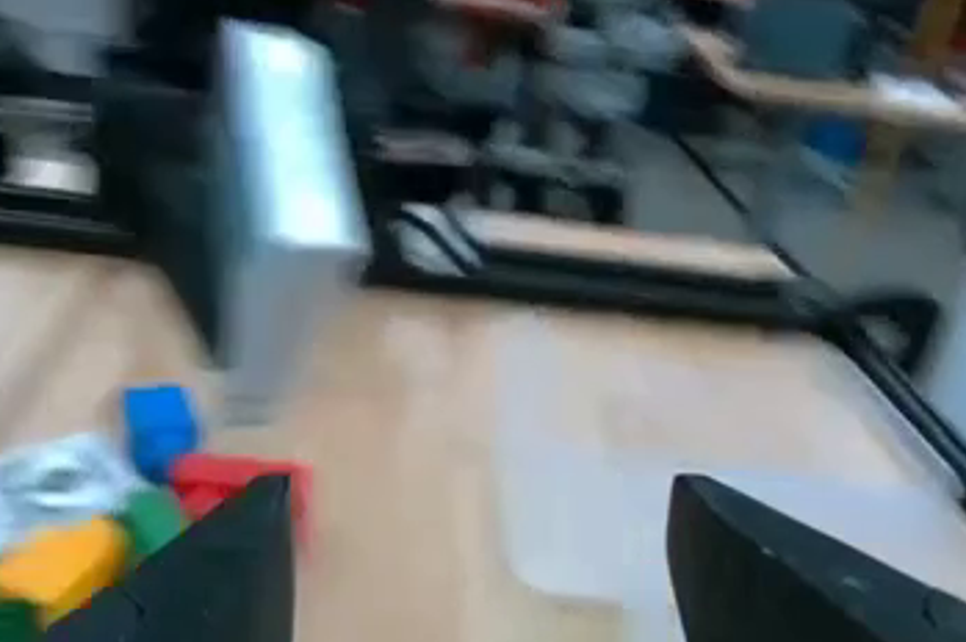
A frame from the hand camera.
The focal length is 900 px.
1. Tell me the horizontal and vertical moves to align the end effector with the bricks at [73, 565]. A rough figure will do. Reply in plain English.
The planar move that aligns the end effector with the bricks at [73, 565] is 6 in to the left and 6 in down.
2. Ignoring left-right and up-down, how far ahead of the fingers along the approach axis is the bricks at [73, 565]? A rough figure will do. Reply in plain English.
The along-axis distance from the fingertips to the bricks at [73, 565] works out to 8 in.
